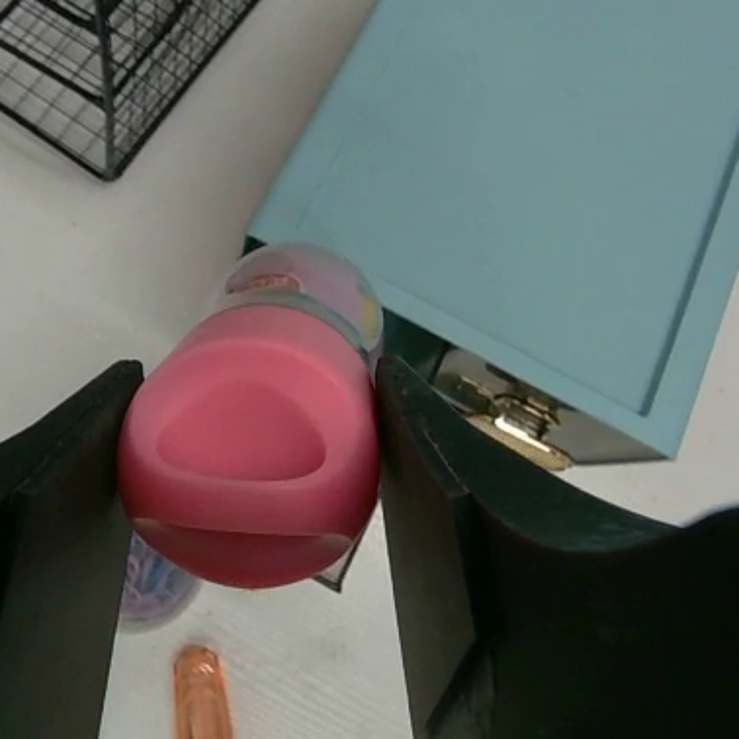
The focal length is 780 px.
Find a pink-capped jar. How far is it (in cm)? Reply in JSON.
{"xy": [251, 444], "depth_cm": 11.7}
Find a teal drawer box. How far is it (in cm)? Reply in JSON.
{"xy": [538, 147], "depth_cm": 28.3}
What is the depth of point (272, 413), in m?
0.118
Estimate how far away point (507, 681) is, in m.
0.063
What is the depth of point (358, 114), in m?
0.276
